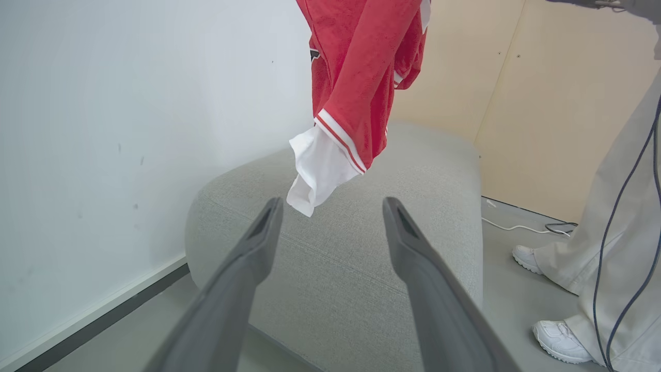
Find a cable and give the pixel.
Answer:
(516, 227)

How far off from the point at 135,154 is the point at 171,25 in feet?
0.831

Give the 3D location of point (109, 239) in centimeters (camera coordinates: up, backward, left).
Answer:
(-8.4, -47.1, 43.7)

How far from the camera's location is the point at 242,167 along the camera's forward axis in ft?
1.823

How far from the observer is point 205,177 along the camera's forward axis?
2.069ft

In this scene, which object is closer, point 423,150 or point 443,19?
point 423,150

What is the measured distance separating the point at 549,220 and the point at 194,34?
1.775m

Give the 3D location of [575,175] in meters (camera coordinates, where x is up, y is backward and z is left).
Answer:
(0.109, -1.260, -1.286)

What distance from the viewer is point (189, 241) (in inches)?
19.02

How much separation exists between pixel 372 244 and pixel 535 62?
1437 millimetres

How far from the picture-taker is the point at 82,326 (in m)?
0.456

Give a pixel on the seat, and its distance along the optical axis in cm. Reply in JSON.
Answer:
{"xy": [351, 268], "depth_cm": 36.7}

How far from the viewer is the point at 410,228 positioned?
93 mm

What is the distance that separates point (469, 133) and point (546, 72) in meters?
0.435

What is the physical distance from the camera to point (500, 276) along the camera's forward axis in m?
0.882

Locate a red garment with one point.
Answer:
[361,78]

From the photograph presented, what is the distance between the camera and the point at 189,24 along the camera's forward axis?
477mm

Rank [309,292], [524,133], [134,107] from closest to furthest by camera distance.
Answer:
[309,292]
[134,107]
[524,133]

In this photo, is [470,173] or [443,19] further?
[443,19]

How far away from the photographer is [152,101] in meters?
0.466
